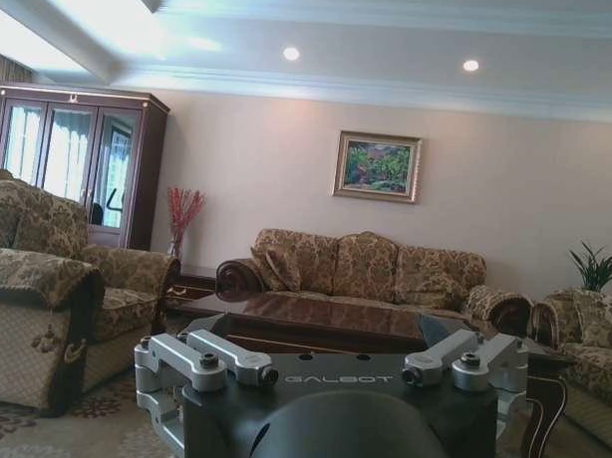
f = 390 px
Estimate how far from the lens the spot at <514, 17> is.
9ft
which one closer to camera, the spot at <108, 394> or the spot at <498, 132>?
the spot at <108, 394>
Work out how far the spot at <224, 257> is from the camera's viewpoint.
13ft
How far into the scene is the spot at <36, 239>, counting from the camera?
7ft
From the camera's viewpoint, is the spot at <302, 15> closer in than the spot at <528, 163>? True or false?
true
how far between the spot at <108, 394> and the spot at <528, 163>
12ft
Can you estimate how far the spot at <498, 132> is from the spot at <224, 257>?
9ft
